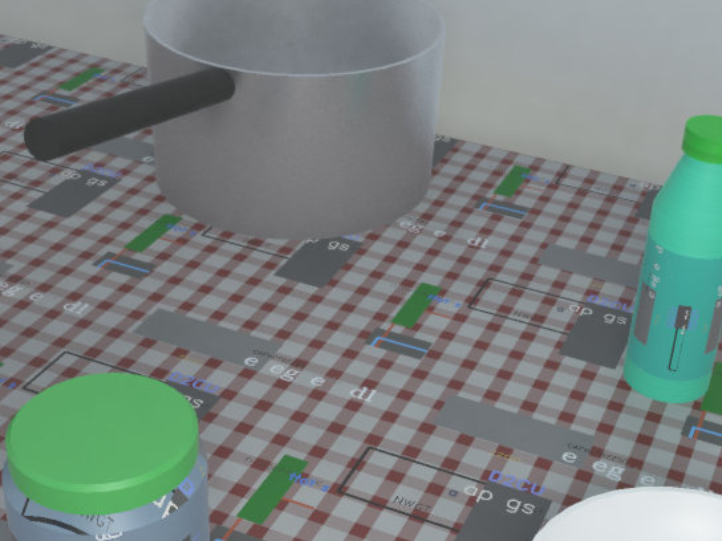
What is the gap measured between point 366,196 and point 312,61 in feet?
0.603

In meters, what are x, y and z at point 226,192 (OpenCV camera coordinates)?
(-0.086, -0.050, 0.804)

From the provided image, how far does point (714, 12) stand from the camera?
93.6 centimetres

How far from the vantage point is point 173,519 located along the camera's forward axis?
482 millimetres

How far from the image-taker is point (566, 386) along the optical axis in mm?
689

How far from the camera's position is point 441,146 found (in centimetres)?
94.1

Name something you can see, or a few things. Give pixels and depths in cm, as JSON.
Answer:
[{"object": "bottle", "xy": [688, 265], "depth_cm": 63.4}, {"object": "jar", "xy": [108, 483], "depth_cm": 46.3}, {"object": "pot", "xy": [278, 123], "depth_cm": 76.9}]

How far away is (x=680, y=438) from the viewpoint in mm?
653

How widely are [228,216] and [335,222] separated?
69mm

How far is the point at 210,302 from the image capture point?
29.41 inches

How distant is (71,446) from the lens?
0.480 m

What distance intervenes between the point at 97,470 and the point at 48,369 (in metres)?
0.229

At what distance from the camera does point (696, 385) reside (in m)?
0.676

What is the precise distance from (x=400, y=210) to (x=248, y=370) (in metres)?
0.198

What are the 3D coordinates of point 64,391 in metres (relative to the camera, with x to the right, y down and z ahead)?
(-0.119, 0.049, 0.509)
